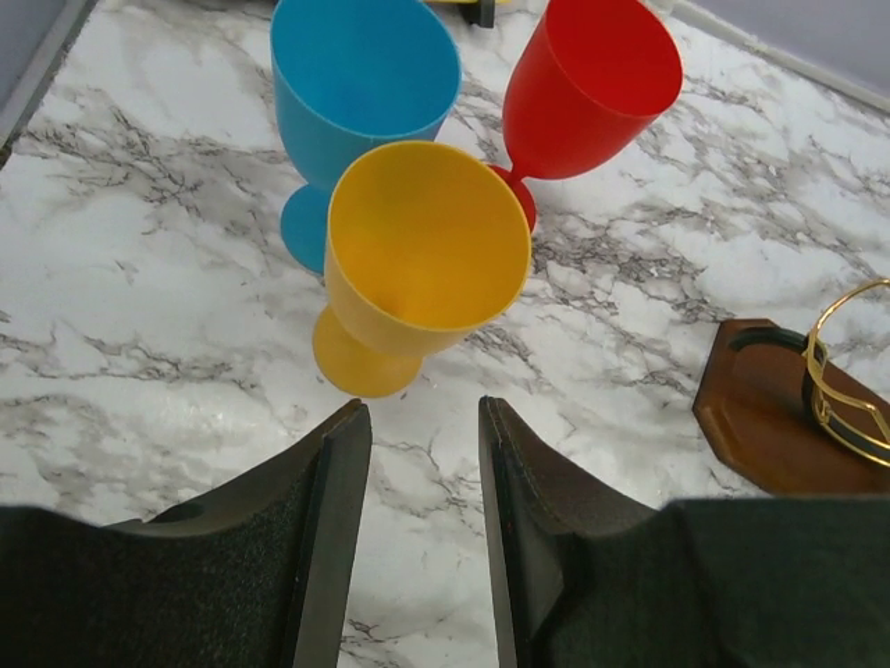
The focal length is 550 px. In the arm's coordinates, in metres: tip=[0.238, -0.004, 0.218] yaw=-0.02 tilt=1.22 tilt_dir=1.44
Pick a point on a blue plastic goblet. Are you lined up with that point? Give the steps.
Blue plastic goblet: at (366, 70)
Spot straight below the gripper: (341, 474)
Error right in the picture ~ -0.011 m (measured parallel to the ground, though from here the point appears right of the landing spot)
Error up in the picture ~ 0.198 m
Picture right, in the arm's axes = (cos(yaw), sin(yaw)) = (cos(-0.02), sin(-0.02)) = (1.000, -0.020)
Picture up, in the arm's axes = (-sin(yaw), cos(yaw)) = (0.020, 1.000)
Move = error right * picture right + error up * picture up = -0.011 * (1.000, -0.020) + 0.198 * (0.020, 1.000) = (-0.007, 0.198) m
New position = tip + move = (0.238, -0.004) + (-0.007, 0.198) = (0.231, 0.194) m
Distance to move = sqrt((-0.007)**2 + 0.198**2) = 0.198 m
Lined up (within 0.02 m)? 0.198 >= 0.02, so no
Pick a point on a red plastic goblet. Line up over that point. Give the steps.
Red plastic goblet: at (598, 73)
Spot straight below the gripper: (341, 474)
Error right in the picture ~ 0.123 m
Error up in the picture ~ 0.219 m
Picture right, in the arm's axes = (cos(yaw), sin(yaw)) = (cos(-0.02), sin(-0.02)) = (1.000, -0.020)
Picture up, in the arm's axes = (-sin(yaw), cos(yaw)) = (0.020, 1.000)
Move = error right * picture right + error up * picture up = 0.123 * (1.000, -0.020) + 0.219 * (0.020, 1.000) = (0.127, 0.217) m
New position = tip + move = (0.238, -0.004) + (0.127, 0.217) = (0.365, 0.213) m
Distance to move = sqrt(0.127**2 + 0.217**2) = 0.251 m
Lined up before moving (within 0.02 m)? 0.251 >= 0.02, so no
